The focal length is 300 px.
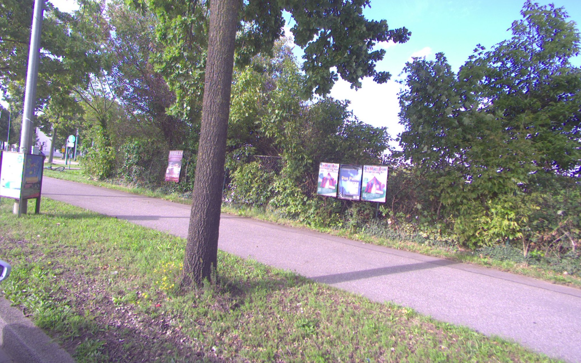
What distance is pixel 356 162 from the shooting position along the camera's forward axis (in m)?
7.72

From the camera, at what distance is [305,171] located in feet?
27.6

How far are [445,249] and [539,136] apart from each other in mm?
3953

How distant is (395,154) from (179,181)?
26.1ft

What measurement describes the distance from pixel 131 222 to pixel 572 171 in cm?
1064

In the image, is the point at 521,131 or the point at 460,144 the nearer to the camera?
the point at 521,131

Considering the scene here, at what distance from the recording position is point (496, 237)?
6.07 metres

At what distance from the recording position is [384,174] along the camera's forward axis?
7363 millimetres

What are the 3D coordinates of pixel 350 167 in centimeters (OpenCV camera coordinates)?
(151, -55, 773)

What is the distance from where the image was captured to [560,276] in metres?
5.35

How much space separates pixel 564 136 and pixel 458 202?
107 inches

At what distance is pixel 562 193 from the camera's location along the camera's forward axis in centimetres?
593

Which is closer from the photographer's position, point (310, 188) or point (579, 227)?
point (579, 227)

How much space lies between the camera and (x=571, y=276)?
17.6 feet

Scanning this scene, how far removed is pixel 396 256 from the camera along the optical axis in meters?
5.99

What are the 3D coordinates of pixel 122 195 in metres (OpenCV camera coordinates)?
(-6.40, 0.21, 11.29)

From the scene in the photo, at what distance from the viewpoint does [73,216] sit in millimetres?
6675

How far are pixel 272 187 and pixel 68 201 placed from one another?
19.4 feet

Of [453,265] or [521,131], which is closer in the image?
[453,265]

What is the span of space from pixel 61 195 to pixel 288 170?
24.8 ft

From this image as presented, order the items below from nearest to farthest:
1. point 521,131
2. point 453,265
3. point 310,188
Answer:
1. point 453,265
2. point 521,131
3. point 310,188

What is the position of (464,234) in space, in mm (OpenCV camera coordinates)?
(3681, 928, 6365)

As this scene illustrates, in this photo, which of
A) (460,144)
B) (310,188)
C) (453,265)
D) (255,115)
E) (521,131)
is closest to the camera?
(453,265)
